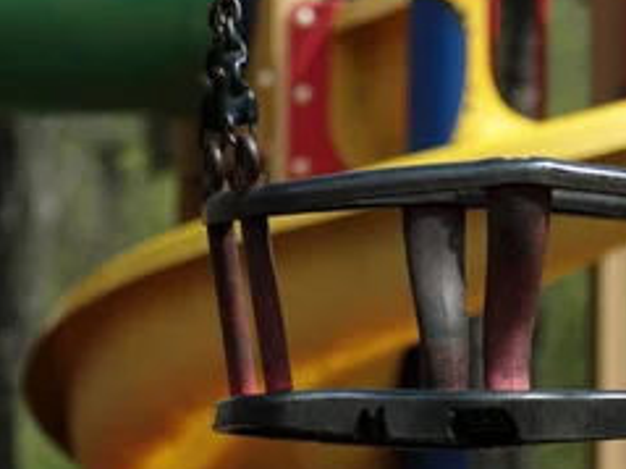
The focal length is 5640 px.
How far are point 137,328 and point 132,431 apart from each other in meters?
0.38

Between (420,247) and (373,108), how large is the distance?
800cm

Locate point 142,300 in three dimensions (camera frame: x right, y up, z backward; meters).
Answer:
(-0.37, -0.14, -12.20)

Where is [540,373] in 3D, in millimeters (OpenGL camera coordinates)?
(2075, -1265, -51331)

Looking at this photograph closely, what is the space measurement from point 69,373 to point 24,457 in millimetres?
60666

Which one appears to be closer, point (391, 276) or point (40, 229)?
point (391, 276)

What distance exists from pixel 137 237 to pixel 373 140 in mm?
56737

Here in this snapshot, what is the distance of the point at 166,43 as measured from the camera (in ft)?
48.6

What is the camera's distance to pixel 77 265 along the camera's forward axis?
72.8m

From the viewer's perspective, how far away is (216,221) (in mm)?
6522

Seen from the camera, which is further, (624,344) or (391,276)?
(624,344)

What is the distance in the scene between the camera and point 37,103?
598 inches

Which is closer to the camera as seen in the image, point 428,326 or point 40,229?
point 428,326

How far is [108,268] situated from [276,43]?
2113mm

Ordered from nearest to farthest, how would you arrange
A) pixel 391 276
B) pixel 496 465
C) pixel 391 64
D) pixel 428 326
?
pixel 428 326
pixel 391 276
pixel 391 64
pixel 496 465

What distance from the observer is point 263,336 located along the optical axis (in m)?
6.37

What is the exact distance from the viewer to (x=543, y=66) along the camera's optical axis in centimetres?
1696

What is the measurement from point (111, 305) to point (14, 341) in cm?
2114

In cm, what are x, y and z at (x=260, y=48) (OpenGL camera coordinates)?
(-13, 48, -1451)

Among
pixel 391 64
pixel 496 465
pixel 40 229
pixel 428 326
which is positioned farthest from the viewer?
pixel 40 229

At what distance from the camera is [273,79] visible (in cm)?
1423

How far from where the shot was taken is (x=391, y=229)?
1116cm

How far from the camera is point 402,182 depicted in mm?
6199
